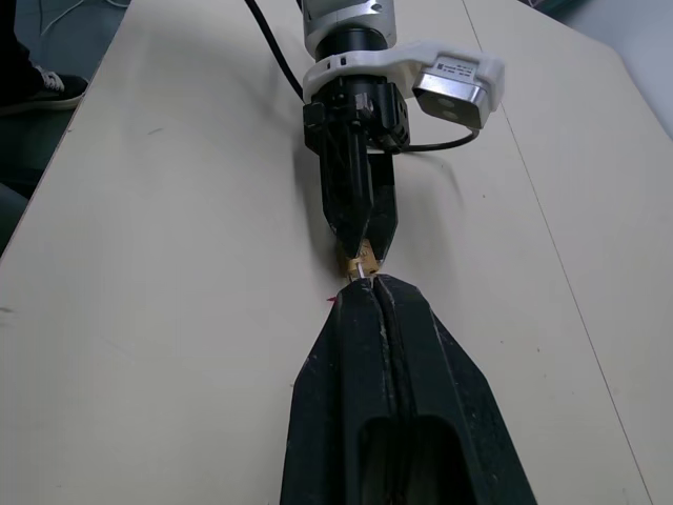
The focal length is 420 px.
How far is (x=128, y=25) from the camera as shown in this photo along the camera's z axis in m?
0.289

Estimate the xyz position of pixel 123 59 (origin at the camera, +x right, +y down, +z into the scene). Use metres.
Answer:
(-0.137, -0.127, 0.272)

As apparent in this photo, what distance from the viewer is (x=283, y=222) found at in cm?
25.5

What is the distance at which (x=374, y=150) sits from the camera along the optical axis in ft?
0.844

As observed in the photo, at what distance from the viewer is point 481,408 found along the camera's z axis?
6.2cm

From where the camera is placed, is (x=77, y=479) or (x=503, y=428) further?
(x=77, y=479)

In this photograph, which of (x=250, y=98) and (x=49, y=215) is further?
(x=250, y=98)

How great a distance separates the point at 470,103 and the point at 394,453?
0.592 ft

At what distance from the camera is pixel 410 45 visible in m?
0.216

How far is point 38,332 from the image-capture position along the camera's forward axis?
0.179 m

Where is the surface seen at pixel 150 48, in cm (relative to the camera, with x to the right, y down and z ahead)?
(-12.5, -14.1, 28.5)

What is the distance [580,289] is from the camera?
34.3 centimetres

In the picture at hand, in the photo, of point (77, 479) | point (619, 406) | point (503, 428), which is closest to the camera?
point (503, 428)

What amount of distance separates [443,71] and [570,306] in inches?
8.84

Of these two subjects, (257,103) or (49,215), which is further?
(257,103)

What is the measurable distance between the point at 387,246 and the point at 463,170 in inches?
5.61

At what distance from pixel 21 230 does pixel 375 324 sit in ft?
0.667

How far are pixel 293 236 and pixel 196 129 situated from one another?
9.5 centimetres

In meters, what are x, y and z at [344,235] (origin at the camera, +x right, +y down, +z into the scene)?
(0.008, -0.009, 0.232)

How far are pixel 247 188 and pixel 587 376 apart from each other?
0.889ft

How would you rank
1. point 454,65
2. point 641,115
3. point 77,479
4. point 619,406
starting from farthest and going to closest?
point 641,115 > point 619,406 > point 454,65 > point 77,479

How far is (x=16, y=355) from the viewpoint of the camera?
0.171m

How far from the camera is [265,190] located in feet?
0.862
